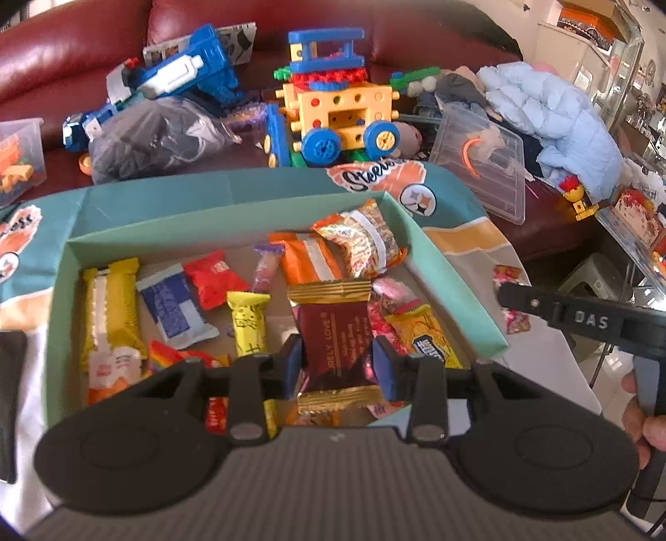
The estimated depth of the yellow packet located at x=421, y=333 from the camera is 277 millimetres.
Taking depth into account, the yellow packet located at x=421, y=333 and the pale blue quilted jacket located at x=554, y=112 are 1007 millimetres apart.
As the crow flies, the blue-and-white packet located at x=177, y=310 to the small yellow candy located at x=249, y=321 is 70 millimetres.
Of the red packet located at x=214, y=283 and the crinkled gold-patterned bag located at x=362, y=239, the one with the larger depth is the crinkled gold-patterned bag.
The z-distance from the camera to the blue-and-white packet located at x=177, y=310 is 245 millimetres.
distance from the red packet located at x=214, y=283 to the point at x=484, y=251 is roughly 372 millimetres
